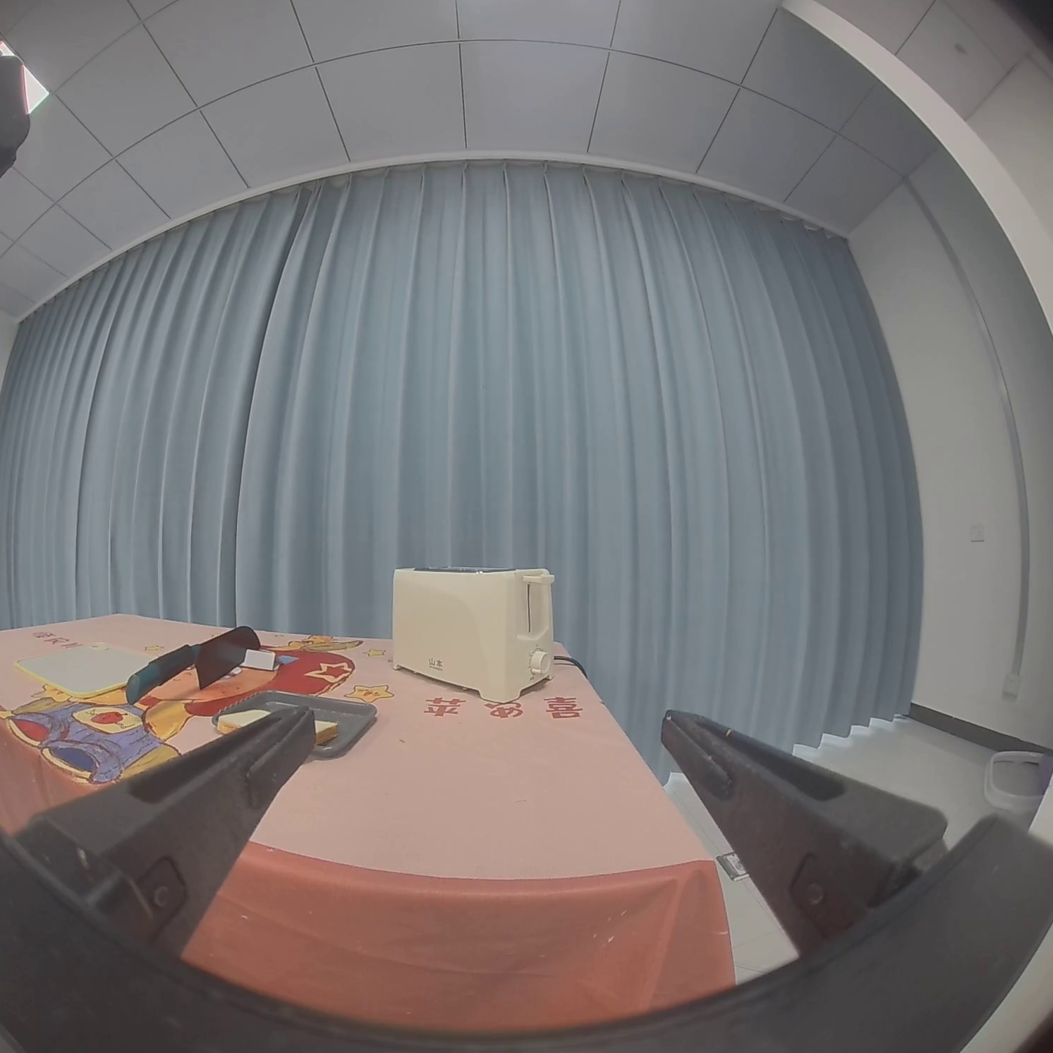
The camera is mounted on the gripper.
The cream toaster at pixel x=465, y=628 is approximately 15.5 centimetres in width.
